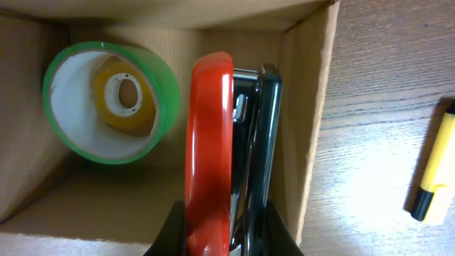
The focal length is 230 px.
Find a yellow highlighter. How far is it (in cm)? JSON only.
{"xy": [436, 189], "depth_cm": 21.4}
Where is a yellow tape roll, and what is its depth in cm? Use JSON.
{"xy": [131, 120], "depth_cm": 20.5}
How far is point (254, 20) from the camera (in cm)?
14.9
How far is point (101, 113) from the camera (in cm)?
20.3
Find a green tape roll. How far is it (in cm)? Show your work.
Location: (108, 146)
Edges: (101, 162), (118, 45)
Size in the image = sqrt((118 - 101)**2 + (162 - 45)**2) = 118 px
True size ~ 8.8 cm
Distance from the camera = focal length * true size / size in the image = 230 * 8.8 / 118 = 17.2 cm
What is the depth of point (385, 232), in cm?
24.5
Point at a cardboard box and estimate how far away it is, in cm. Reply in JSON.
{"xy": [102, 202], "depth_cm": 17.3}
